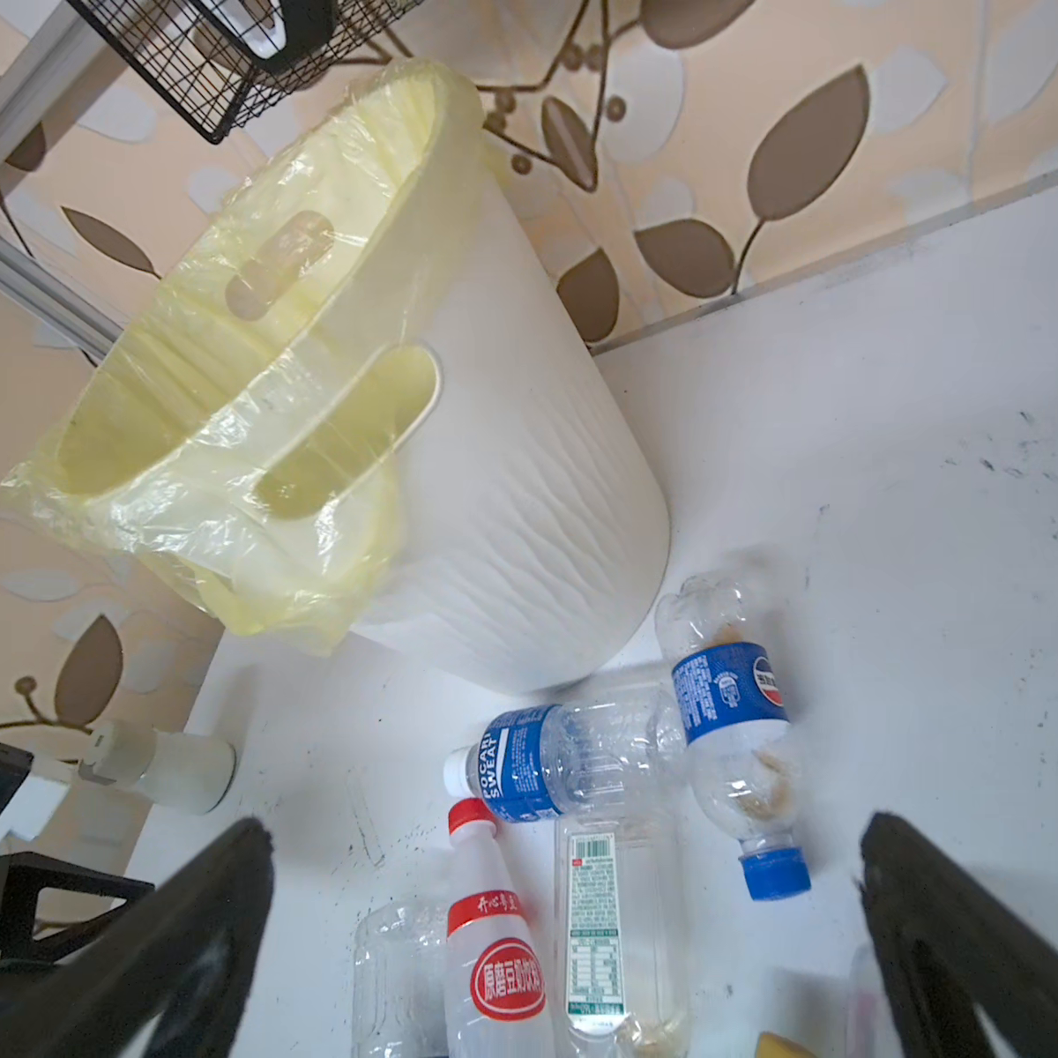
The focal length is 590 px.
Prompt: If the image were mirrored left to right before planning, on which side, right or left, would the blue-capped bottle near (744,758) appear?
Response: Left

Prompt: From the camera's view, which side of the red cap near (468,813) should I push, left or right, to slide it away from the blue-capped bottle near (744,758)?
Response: Right

